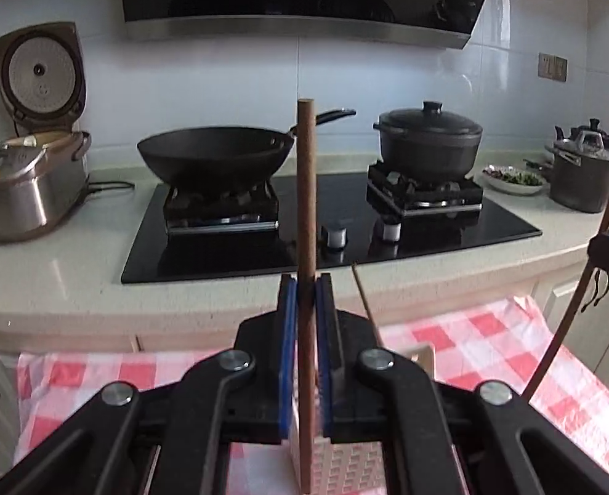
### I want the depth gap: how far behind the spot at pixel x=66, y=343 is the spot at pixel x=344, y=75? In centimeters, please. Tell me briefly.
Just about 47.5 cm.

### How far into the scene is the spot at pixel x=45, y=269, counting from the camera? In centimeters, please. Tell me briefly.
54.5 cm from the camera.

### Is the camera closer to the spot at pixel x=18, y=147 than to the spot at pixel x=364, y=446? Reply YES or NO.
NO

